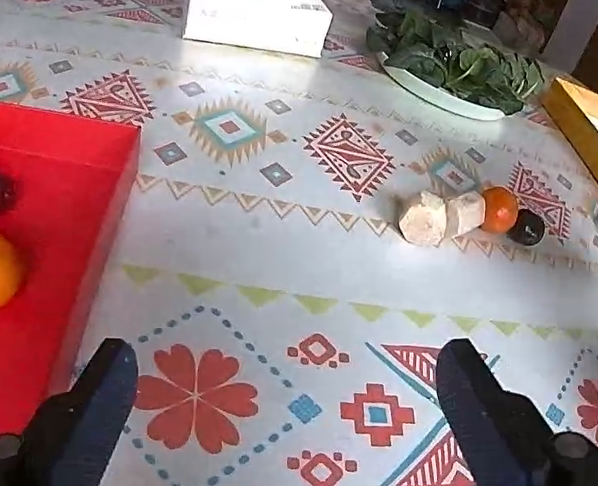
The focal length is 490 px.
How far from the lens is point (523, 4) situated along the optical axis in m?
3.048

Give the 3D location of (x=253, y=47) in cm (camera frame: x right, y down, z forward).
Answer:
(-4.3, -18.7, 44.2)

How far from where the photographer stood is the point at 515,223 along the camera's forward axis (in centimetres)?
33.2

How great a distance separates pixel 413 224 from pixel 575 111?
0.370 m

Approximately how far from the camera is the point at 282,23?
0.428m

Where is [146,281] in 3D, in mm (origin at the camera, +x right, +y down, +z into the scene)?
(-75, 19, 234)

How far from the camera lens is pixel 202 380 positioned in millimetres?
208

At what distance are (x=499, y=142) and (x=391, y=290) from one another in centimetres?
26.7

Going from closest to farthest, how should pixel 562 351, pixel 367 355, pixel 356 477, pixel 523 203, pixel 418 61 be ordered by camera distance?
pixel 356 477
pixel 367 355
pixel 562 351
pixel 523 203
pixel 418 61

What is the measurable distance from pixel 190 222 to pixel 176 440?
0.415ft

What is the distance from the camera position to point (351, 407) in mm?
218

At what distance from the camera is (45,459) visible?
0.230ft

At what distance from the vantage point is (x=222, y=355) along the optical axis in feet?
0.720

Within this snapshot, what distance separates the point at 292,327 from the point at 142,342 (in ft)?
0.242

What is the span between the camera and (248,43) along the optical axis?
43.7 centimetres

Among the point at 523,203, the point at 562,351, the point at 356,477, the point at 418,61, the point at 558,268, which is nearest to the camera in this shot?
the point at 356,477

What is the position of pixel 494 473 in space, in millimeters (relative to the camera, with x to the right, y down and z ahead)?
(37, 44, 80)

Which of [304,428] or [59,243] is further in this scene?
[59,243]

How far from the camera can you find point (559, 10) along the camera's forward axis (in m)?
2.745

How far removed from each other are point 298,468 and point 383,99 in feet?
1.151

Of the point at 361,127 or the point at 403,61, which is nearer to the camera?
the point at 361,127

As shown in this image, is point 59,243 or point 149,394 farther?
point 59,243

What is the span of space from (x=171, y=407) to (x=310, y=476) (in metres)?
0.065
